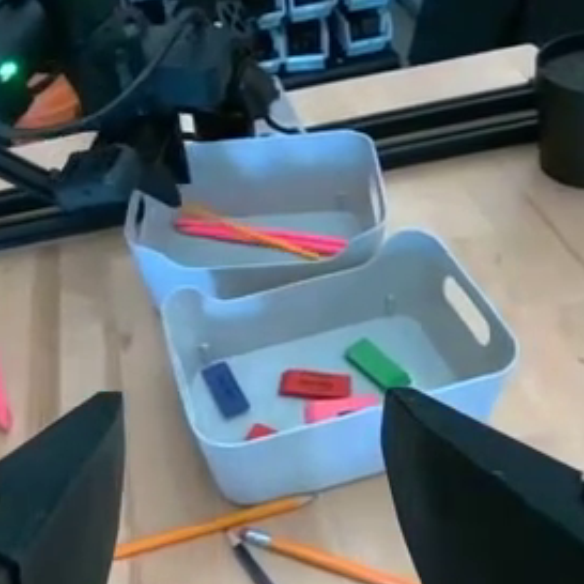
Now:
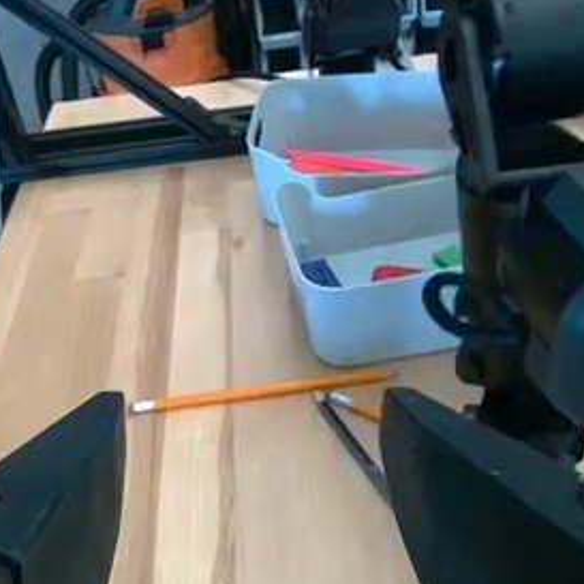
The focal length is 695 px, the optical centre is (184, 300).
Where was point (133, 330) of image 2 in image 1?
hidden
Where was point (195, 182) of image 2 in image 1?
[72, 264]
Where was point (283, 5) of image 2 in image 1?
[151, 7]
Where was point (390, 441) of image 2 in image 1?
on the gripper
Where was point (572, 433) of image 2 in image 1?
out of view
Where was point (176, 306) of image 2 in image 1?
hidden
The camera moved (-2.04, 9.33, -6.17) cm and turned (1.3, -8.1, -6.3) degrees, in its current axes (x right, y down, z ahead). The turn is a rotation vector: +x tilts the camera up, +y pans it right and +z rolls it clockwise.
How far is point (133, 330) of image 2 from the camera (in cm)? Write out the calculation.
Match in image 1: hidden, so can't triangulate
Estimated depth ≈ 55.2 cm
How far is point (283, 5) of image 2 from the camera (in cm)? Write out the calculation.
Match in image 1: (151, 7)
Lens distortion: small
Without the rotation = (151, 7) rotated by (-1.3, 8.1, 6.3) degrees = (281, 27)
Disparity in y = 27 − 5 = 22 px
Pixels from centre = 27 − 300 = -273 px
Depth = (focal length × move down − pixels from centre × move ahead) ÷ disparity = (695 × 9.33 − (-273) × (-6.17)) ÷ 22 = (6484.35 − 1684.41) ÷ 22 = 4799.94 ÷ 22 = 218.2 cm
